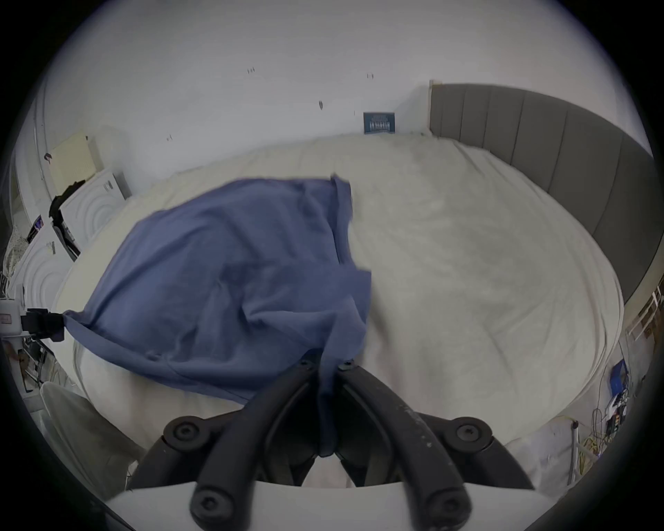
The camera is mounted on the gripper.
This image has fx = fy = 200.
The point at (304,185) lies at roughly 12.7 in from the camera.
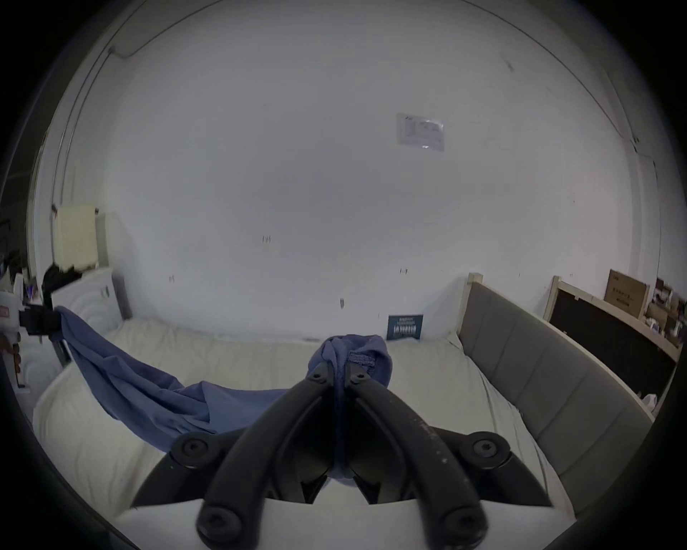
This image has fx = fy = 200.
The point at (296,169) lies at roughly 30.7 in from the camera.
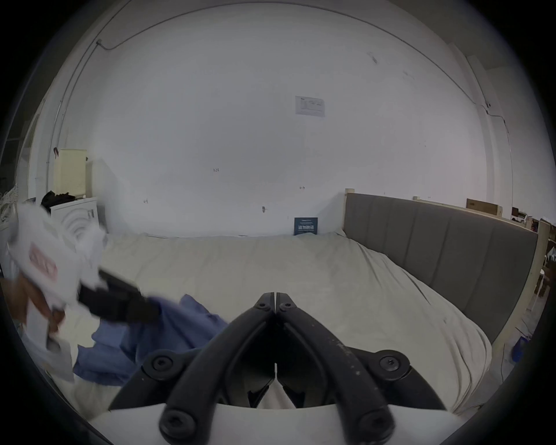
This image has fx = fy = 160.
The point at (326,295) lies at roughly 18.5 in from the camera.
